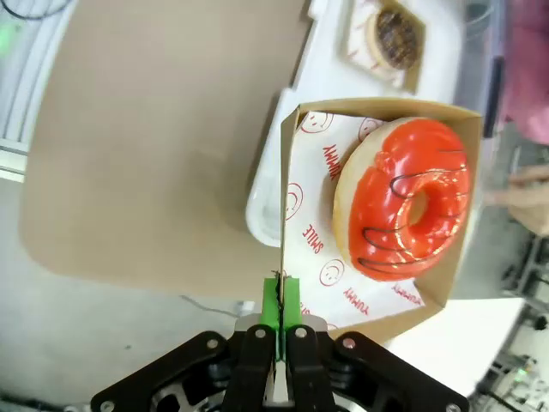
**From this vantage point, how far off is the spot at pixel [87, 369]?**
About 119.0 cm.

**Could you check which is nearer to the camera, the spot at pixel [297, 245] or the spot at pixel [128, 51]?**
The spot at pixel [297, 245].

**is the spot at pixel [59, 299] nearer to camera compared to the spot at pixel [98, 183]**
No.

**What's the depth to the spot at pixel [295, 213]?**
About 16.3 cm.

